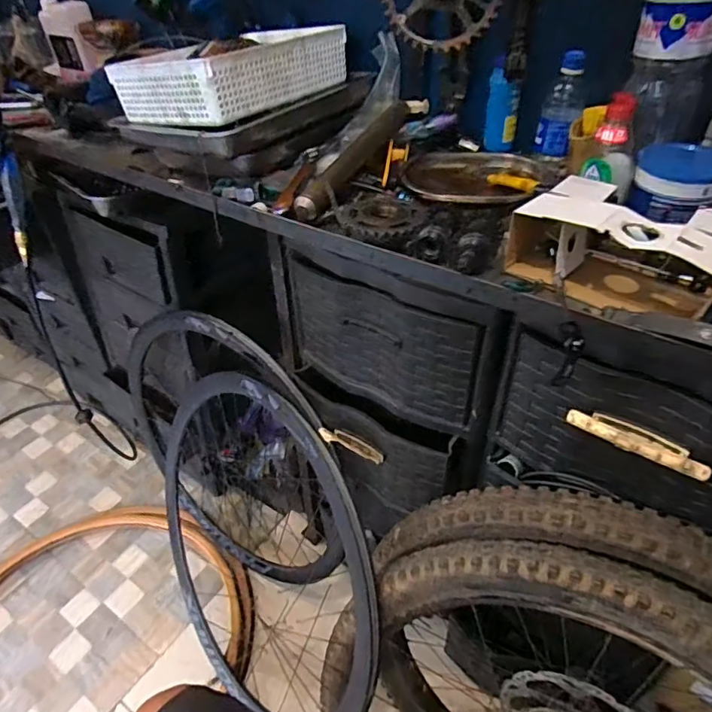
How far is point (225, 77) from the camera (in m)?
0.796
